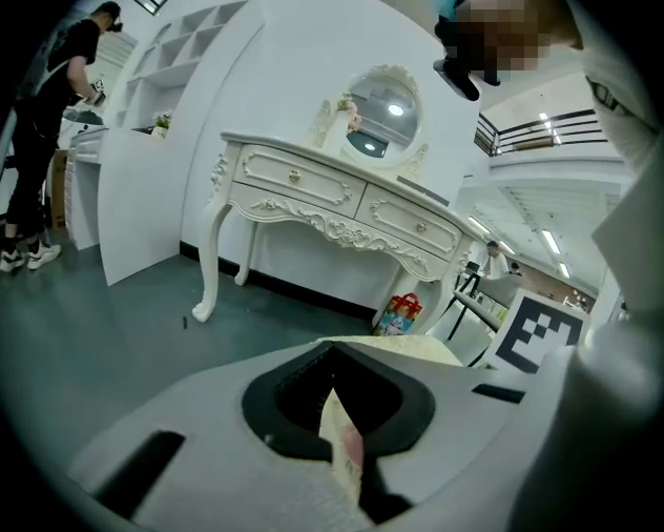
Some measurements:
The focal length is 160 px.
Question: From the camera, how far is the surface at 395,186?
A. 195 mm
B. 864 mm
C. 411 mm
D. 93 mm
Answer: C

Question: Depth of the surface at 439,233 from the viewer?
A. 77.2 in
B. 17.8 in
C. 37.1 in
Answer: B

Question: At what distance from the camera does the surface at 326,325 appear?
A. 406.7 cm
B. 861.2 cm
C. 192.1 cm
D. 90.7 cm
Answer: D

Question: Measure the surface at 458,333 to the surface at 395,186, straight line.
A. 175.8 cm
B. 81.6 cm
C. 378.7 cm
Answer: A

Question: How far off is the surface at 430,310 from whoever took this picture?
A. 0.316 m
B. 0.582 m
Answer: B

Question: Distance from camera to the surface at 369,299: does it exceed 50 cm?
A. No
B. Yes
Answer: B

